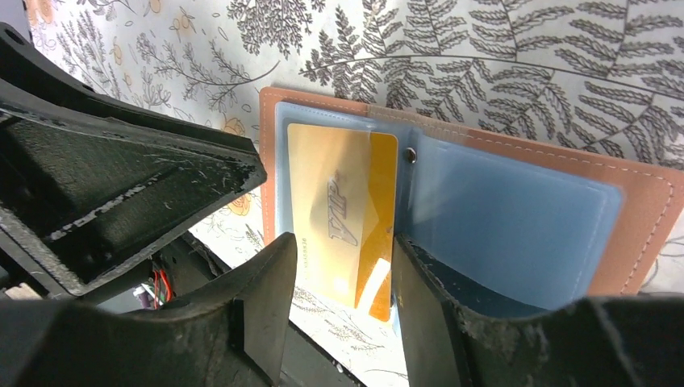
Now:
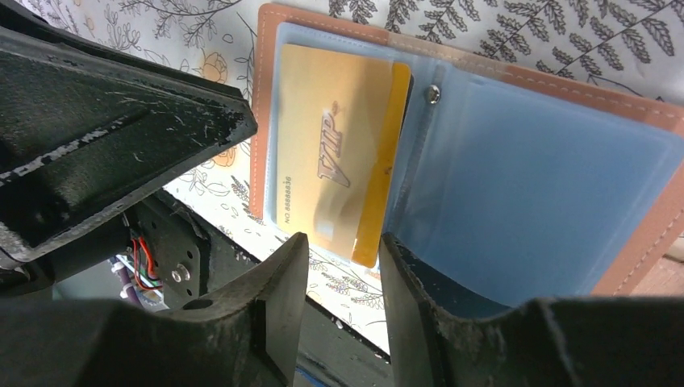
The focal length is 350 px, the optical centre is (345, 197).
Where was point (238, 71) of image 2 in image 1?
[254, 136]
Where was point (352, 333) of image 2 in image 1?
[352, 378]
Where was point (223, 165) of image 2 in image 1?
[238, 214]
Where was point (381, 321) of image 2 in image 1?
[378, 369]
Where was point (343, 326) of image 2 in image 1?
[343, 370]
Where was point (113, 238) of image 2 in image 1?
[137, 270]
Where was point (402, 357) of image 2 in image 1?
on the gripper
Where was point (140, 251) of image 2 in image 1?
[160, 281]
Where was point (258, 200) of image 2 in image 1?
hidden
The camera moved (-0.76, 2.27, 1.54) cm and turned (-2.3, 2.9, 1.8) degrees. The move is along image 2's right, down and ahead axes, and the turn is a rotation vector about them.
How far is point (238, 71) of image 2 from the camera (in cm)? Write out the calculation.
Match in image 1: (254, 136)
Lens distortion: small
Without the rotation = (254, 136) rotated by (2.3, -2.9, -1.8) degrees = (232, 124)
Disparity in y = 124 - 71 = 53 px
Pixels from centre = 124 - 197 = -73 px
Depth = (focal length * move down - pixels from centre * move ahead) / disparity = (350 * 2.27 - (-73) * 1.54) / 53 = (794.5 - (-112.42)) / 53 = 906.92 / 53 = 17.1 cm
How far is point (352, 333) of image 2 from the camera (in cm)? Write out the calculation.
Match in image 1: (352, 378)
Lens distortion: small
Without the rotation = (352, 378) rotated by (2.3, -2.9, -1.8) degrees = (340, 360)
Disparity in y = 360 - 333 = 27 px
Pixels from centre = 360 - 197 = 163 px
Depth = (focal length * move down - pixels from centre * move ahead) / disparity = (350 * 2.27 - 163 * 1.54) / 27 = (794.5 - 251.02) / 27 = 543.48 / 27 = 20.1 cm
